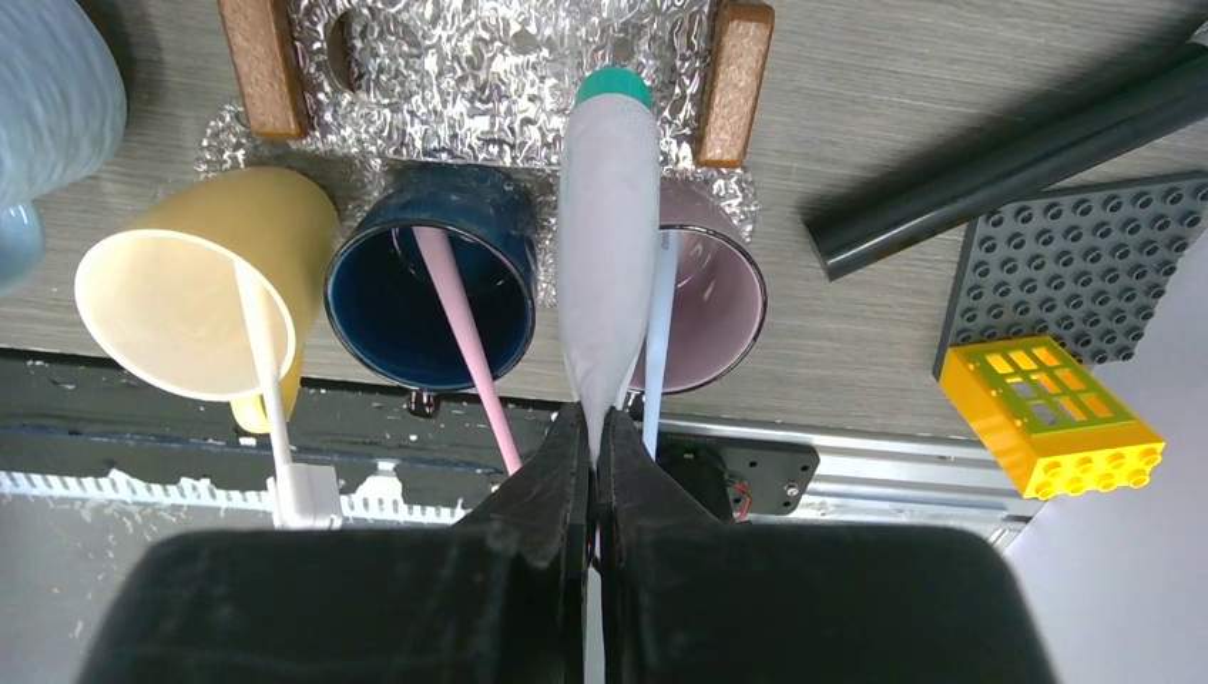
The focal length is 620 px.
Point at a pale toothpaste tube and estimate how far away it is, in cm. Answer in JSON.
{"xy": [608, 242], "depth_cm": 13.3}
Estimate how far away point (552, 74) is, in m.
0.233
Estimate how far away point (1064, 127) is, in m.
0.293
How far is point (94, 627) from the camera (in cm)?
53.9
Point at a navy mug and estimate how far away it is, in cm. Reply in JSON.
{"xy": [385, 299], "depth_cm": 30.3}
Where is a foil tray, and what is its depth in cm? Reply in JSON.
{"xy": [485, 71], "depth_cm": 23.1}
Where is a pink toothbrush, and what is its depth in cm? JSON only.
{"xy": [463, 342], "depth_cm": 28.5}
